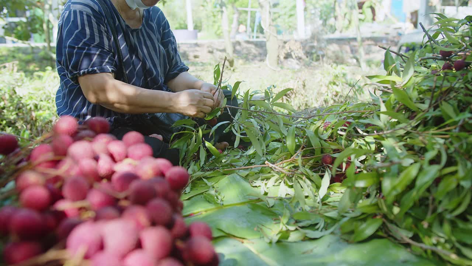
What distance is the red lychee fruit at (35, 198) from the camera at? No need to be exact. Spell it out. twenty inches
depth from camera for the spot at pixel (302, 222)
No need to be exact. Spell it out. twenty-seven inches
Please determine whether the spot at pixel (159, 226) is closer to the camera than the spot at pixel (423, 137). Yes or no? yes
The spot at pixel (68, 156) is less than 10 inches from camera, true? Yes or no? no
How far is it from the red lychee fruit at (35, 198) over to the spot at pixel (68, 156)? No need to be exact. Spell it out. three inches
